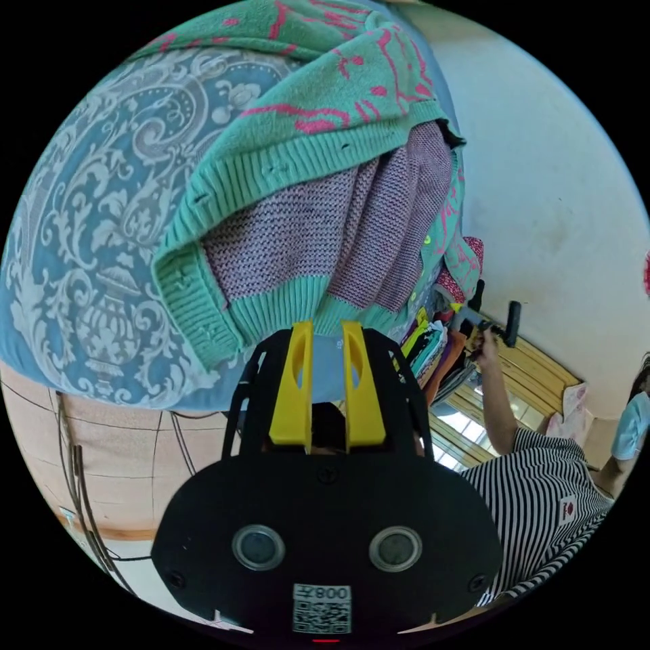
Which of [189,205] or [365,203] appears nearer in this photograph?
[189,205]

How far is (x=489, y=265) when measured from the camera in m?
1.035

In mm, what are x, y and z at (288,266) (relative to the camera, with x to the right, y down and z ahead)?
(-49, -81, 229)

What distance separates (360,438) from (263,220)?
8.40 inches

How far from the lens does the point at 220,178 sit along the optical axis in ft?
0.388

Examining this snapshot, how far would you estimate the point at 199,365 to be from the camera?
22.4 cm

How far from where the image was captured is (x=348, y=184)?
209 mm

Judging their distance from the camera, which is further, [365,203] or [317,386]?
[317,386]

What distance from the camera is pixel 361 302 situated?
1.242ft

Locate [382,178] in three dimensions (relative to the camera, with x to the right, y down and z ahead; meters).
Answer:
(0.096, -0.262, 0.257)

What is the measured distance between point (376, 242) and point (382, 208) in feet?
0.212

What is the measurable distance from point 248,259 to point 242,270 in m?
0.015

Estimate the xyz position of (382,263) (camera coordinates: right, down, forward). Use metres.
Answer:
(0.106, -0.130, 0.345)

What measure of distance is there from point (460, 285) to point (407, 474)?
1.064 m

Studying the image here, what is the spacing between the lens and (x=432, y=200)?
15.07 inches

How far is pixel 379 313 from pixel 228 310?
377 mm

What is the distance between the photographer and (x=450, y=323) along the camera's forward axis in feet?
4.155

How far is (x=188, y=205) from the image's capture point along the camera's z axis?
0.374 ft

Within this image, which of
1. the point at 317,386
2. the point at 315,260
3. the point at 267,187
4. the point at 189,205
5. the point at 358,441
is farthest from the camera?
the point at 317,386

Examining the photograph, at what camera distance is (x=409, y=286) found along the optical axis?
466mm

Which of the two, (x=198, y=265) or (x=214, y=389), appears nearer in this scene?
(x=198, y=265)

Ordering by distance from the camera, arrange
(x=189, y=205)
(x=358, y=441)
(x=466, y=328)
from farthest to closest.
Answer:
1. (x=466, y=328)
2. (x=189, y=205)
3. (x=358, y=441)

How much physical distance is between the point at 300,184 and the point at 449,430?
7.823ft
